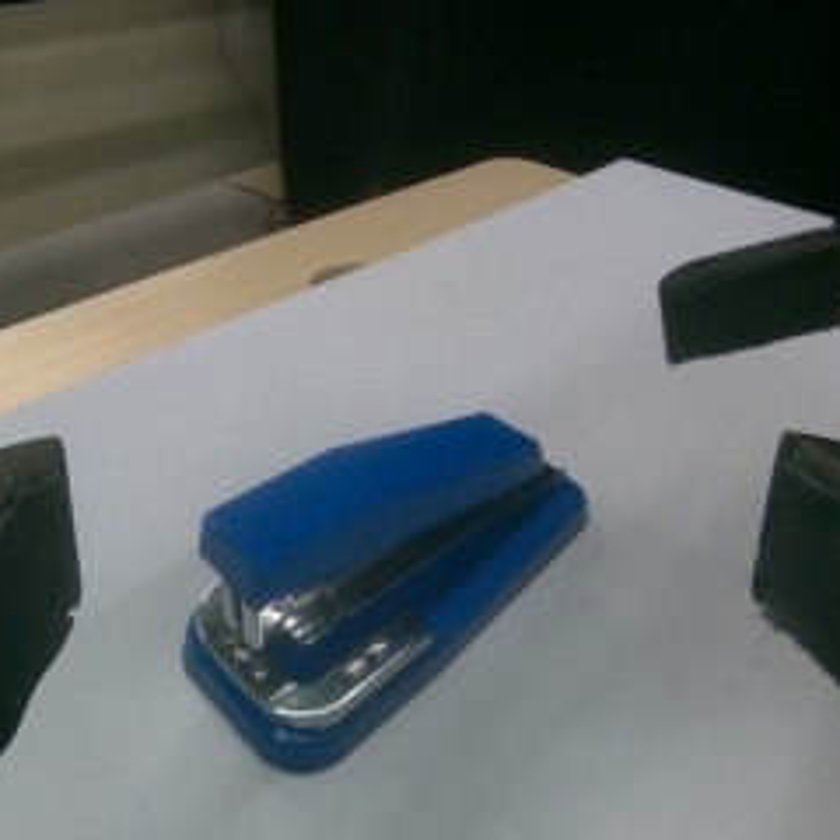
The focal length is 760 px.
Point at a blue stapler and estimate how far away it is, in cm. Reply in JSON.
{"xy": [379, 551], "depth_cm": 19.0}
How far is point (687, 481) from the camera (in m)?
0.27
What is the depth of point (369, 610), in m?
0.20
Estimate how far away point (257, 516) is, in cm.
17.4
